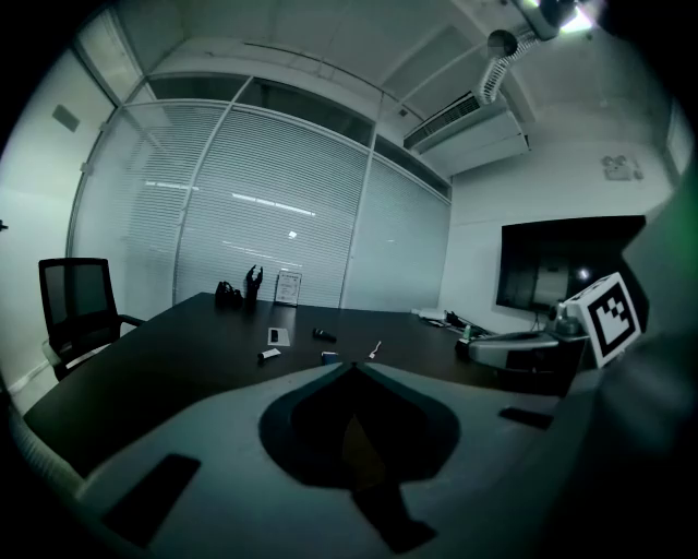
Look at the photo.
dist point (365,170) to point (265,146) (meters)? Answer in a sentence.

From point (365,170) to point (265,146) it is 0.88 m.

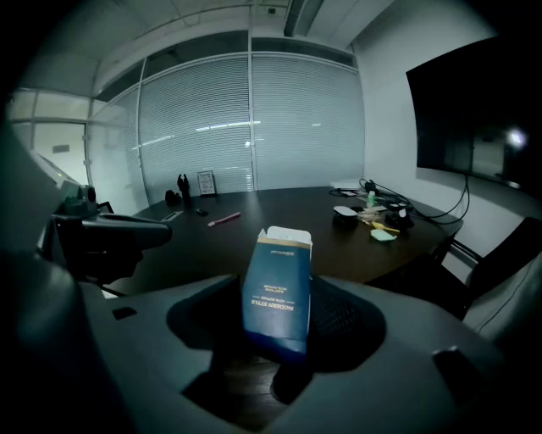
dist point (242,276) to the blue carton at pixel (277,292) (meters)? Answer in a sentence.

From point (242,276) to the blue carton at pixel (277,292) it is 0.23 m.

